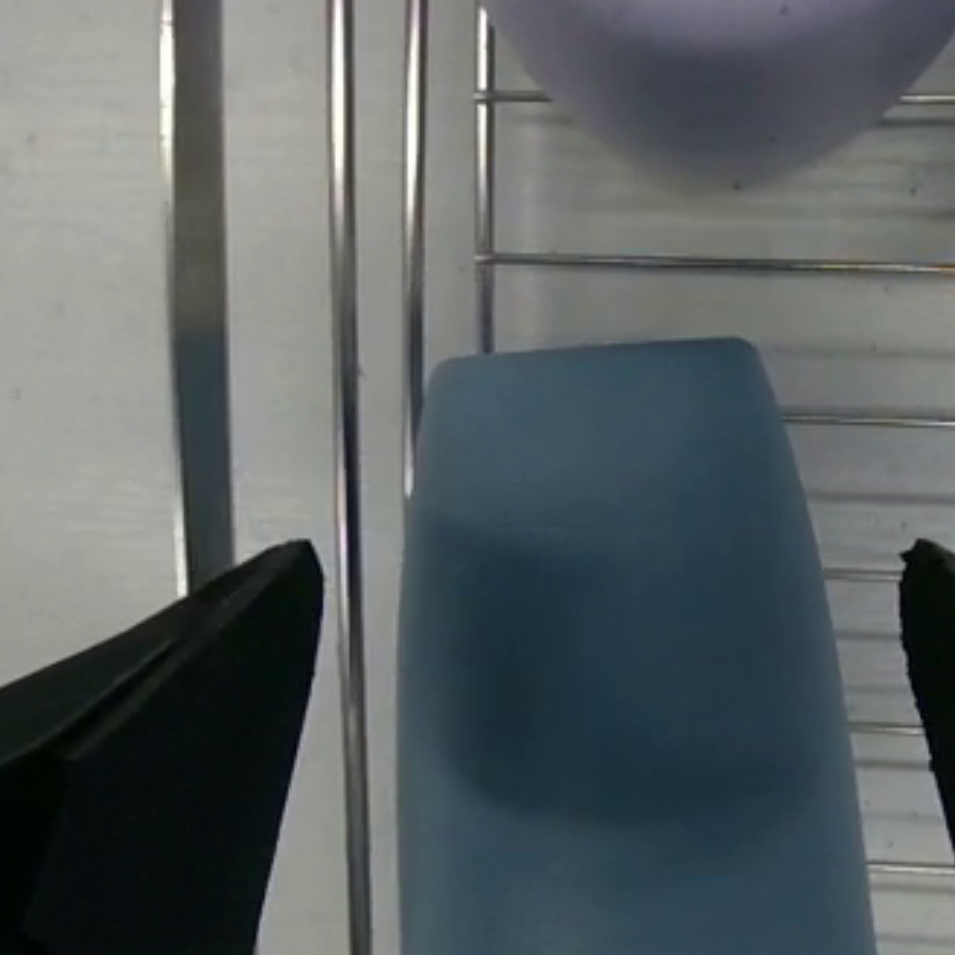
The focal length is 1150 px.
- Is the cup most distant from the right or left edge of the photo?
= left
- Would cropping away the left half of this picture keep the cup in view?
= yes
